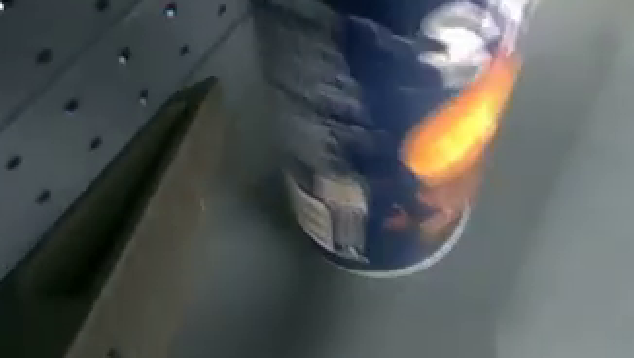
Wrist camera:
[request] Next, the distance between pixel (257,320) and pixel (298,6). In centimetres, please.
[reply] Around 13 cm, point to point.
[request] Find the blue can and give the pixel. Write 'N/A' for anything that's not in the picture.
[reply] (389,24)
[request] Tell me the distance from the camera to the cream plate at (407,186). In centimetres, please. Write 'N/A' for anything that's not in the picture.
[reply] N/A
